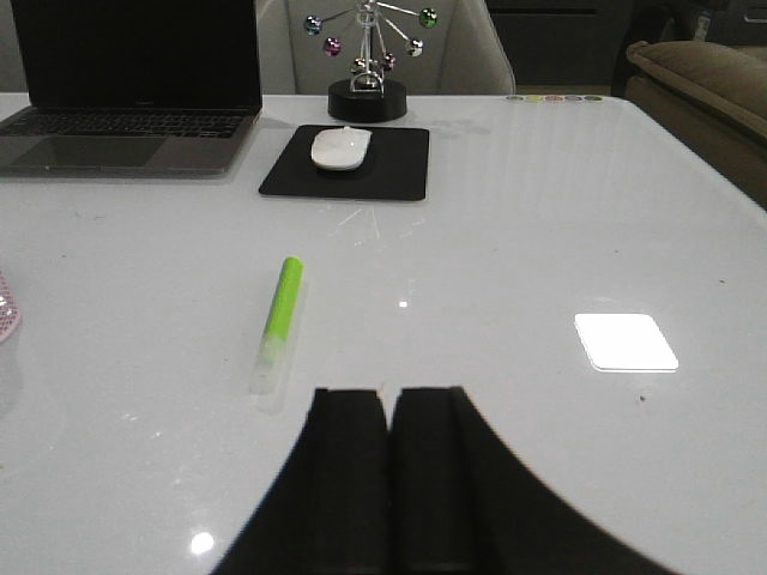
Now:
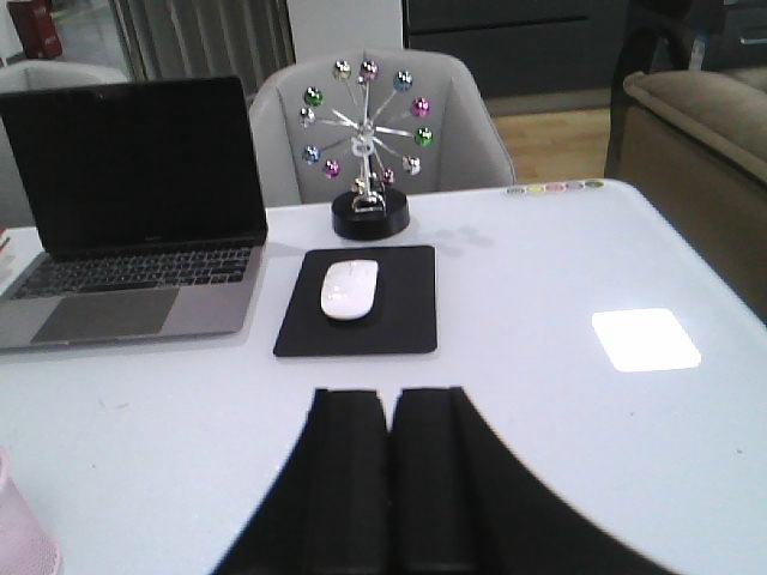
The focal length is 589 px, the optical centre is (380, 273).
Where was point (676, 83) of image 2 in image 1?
[678, 50]
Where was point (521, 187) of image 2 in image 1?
[521, 96]
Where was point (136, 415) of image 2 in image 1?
[112, 225]
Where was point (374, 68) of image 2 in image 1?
out of view
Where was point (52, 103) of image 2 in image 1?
out of view
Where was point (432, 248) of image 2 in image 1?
[427, 131]
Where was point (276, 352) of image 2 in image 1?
[261, 191]
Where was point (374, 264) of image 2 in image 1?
[368, 132]
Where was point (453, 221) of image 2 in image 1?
[450, 114]
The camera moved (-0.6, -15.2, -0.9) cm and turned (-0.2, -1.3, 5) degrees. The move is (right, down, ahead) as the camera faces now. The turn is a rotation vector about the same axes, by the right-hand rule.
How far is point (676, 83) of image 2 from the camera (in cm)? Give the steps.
Same point in image 1: (678, 50)
Lens distortion: small
Without the rotation = (678, 50) rotated by (0.2, 1.3, -5) degrees = (674, 19)
Shift in y = 19 - 83 = -64 px
Pixels from centre = 19 - 273 = -254 px
Depth = (focal length * move down - pixels from centre * move ahead) / shift = (589 * (-15.2) - (-254) * (-0.9)) / (-64) = (-8952.8 - 228.6) / (-64) = -9181.4 / (-64) = 143.5 cm
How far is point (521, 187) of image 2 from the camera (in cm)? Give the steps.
Same point in image 1: (521, 96)
Lens distortion: small
Without the rotation = (521, 96) rotated by (0.2, 1.3, -5) degrees = (519, 81)
Shift in y = 81 - 187 = -106 px
Pixels from centre = 81 - 273 = -192 px
Depth = (focal length * move down - pixels from centre * move ahead) / shift = (589 * (-15.2) - (-192) * (-0.9)) / (-106) = (-8952.8 - 172.8) / (-106) = -9125.6 / (-106) = 86.1 cm
